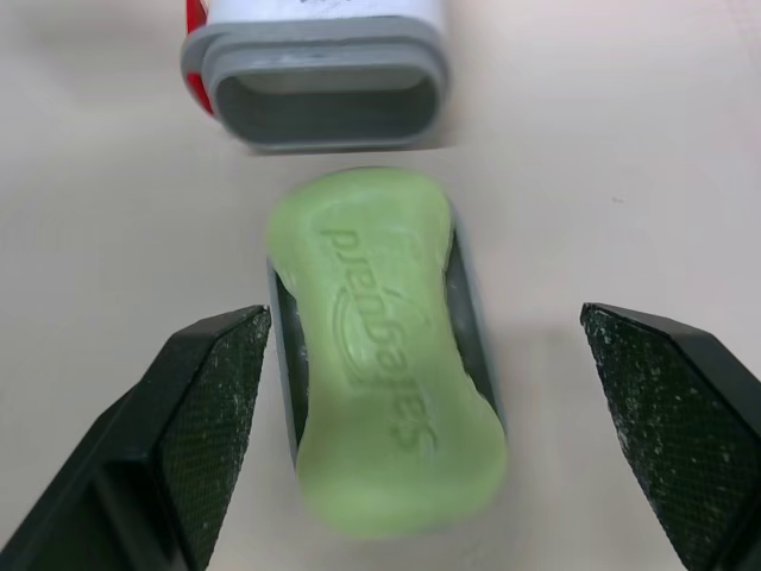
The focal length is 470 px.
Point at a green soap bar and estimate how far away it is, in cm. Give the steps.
Position in the image: (388, 357)
Edges: (360, 169), (412, 532)
Span in the image = sqrt((412 - 360)^2 + (532 - 169)^2) = 367 px
Physical span: about 8.0 cm
Distance = focal length * physical span / span in the image = 470 * 8.0 / 367 = 10.2 cm
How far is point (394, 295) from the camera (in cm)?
10.4
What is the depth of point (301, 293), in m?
0.107
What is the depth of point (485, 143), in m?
0.138
